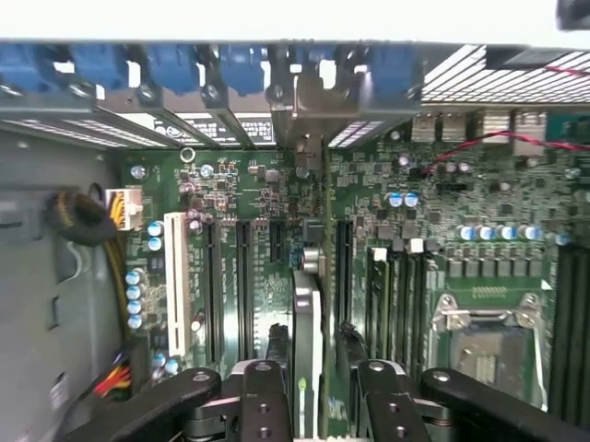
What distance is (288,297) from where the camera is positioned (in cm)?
22.9

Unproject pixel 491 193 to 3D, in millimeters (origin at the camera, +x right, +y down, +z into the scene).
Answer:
(124, -20, 226)

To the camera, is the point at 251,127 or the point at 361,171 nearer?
the point at 251,127

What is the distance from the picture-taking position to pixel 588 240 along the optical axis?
221 millimetres

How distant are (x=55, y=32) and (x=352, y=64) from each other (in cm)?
7.5

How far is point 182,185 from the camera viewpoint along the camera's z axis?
0.218m

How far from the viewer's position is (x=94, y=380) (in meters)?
0.200

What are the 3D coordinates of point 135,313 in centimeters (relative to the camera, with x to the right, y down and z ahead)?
(-9.7, 5.4, 22.1)

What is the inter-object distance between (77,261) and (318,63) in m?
0.152

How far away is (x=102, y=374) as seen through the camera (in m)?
0.196

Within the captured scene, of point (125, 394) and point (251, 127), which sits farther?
point (125, 394)

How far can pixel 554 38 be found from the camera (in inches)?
2.88

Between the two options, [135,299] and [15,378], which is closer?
[15,378]

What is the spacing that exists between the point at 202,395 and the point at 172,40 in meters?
0.082

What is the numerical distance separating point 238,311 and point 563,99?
212 mm

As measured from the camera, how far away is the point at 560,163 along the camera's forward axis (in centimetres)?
22.6

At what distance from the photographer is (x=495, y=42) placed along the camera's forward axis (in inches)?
2.85
